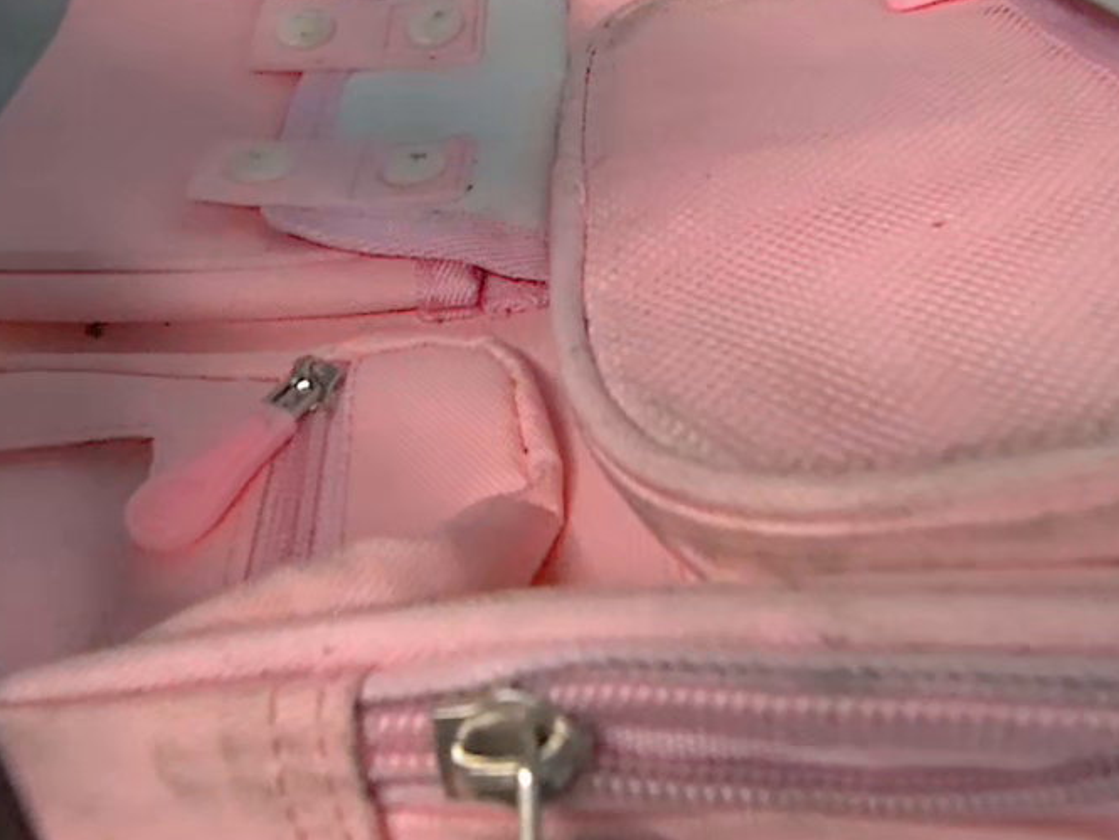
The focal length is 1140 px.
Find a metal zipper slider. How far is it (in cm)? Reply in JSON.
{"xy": [509, 743], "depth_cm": 10.0}
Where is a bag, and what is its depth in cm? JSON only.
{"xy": [1114, 335], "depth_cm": 13.9}
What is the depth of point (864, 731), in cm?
10.1
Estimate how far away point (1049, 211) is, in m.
0.161
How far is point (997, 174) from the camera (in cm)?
17.2
